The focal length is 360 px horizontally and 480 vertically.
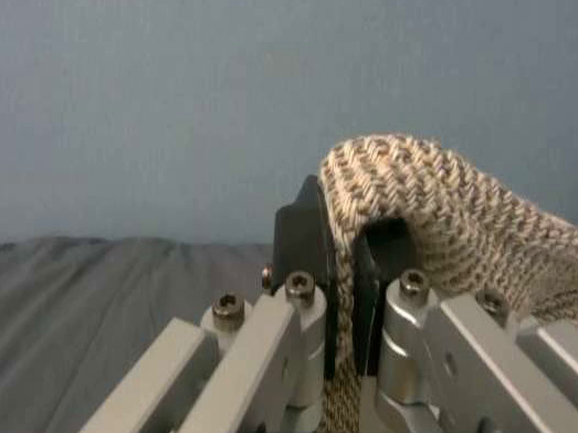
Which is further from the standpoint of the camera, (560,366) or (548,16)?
(548,16)

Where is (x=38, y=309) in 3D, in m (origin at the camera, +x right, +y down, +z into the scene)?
(-0.318, 0.089, 0.462)

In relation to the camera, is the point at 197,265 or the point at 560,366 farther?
the point at 197,265

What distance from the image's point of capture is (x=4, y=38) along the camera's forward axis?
0.469 m

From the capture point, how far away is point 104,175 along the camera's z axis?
54.6 cm

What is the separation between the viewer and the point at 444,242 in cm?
12.1

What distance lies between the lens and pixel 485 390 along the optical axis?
67 millimetres

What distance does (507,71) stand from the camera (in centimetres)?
45.6

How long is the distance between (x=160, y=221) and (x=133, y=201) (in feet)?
0.154

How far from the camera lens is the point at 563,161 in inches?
19.82

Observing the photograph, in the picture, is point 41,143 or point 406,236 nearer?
point 406,236

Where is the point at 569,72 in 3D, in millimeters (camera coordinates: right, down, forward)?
(365, -140, 452)

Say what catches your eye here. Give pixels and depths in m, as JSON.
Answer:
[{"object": "knit fabric", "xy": [443, 213], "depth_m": 0.116}]

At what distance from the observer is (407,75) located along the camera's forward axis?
0.465 meters

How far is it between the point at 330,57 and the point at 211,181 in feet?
0.727

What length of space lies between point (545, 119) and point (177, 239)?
21.93 inches

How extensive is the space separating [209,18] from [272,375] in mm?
442

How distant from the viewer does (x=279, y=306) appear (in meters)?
0.084
